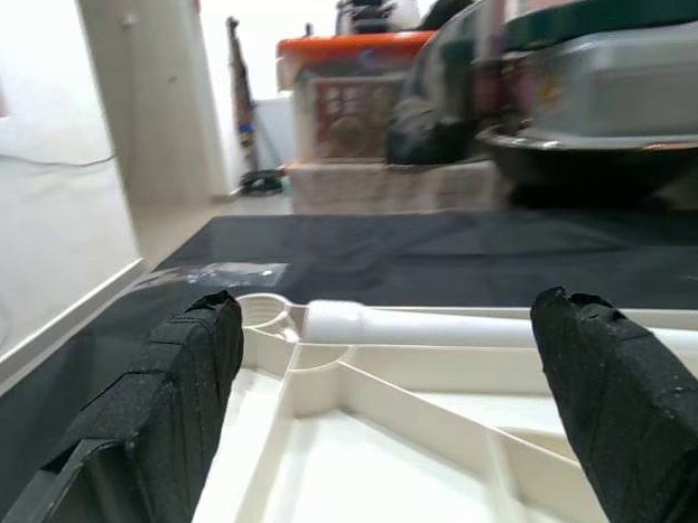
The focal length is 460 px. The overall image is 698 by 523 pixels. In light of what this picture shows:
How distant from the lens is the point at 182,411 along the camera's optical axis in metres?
0.073

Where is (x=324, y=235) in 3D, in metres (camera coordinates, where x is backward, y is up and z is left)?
(-0.555, 0.031, 0.029)

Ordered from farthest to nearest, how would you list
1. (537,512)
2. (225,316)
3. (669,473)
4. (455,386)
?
(455,386), (537,512), (225,316), (669,473)

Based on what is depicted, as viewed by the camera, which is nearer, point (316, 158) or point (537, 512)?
point (537, 512)

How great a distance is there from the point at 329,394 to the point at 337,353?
0.078 ft

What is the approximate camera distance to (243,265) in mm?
474

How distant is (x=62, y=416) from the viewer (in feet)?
0.911

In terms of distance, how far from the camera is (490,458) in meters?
0.203

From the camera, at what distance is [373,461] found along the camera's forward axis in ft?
0.736

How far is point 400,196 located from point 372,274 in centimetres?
57.9

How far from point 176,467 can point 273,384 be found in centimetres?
20.8

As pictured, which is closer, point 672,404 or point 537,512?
point 672,404

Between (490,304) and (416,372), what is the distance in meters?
0.146

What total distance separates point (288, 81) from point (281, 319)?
0.848 metres

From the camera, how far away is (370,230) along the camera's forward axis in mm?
564

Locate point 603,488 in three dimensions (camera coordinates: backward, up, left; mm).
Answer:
(-78, -39, -44)

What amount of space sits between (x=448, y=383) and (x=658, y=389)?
0.197 metres

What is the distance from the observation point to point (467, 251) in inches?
19.08

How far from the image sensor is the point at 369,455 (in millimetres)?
227

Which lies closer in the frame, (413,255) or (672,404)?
(672,404)

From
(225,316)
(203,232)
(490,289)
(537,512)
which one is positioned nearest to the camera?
(225,316)

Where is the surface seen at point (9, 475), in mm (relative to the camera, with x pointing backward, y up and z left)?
(-239, -111, 177)

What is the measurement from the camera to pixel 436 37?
0.911 m
